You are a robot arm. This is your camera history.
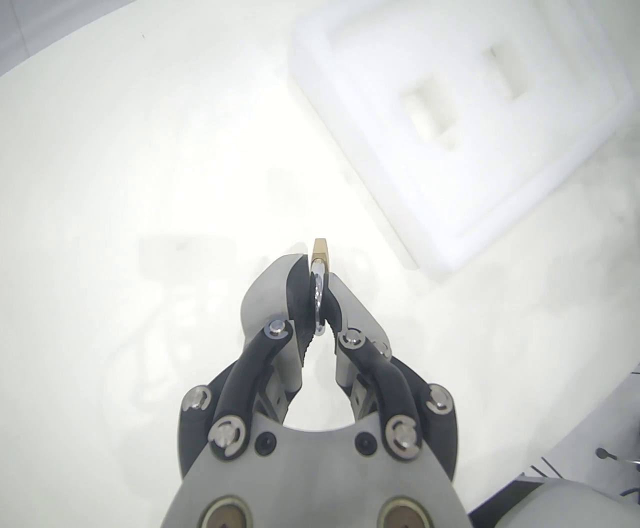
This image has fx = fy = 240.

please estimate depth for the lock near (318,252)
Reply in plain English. Roughly 0.132 m from the viewpoint.
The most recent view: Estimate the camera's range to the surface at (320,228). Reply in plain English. I'd estimate 0.201 m.
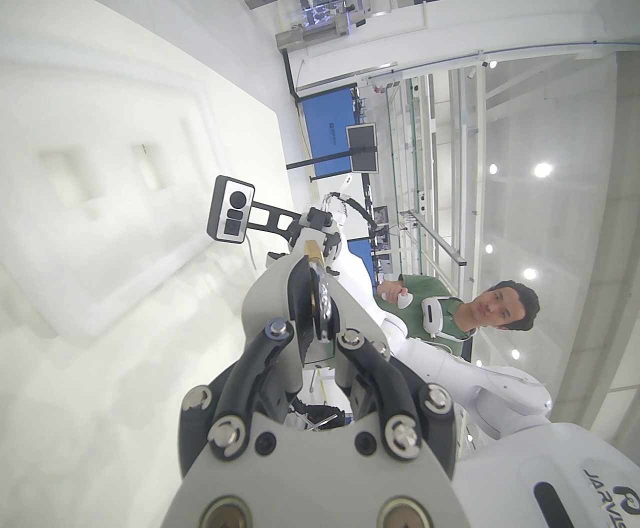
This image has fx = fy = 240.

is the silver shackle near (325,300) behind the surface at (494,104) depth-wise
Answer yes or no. No.
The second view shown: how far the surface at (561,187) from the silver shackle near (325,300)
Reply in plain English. My estimate is 4.325 m.
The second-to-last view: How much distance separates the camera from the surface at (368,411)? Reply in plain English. 0.076 m, roughly.
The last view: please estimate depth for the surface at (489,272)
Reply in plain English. 4.366 m from the camera.
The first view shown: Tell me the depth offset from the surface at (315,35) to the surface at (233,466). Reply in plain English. Roughly -0.094 m.
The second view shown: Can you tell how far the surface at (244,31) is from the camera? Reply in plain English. I'd say 2.220 m.
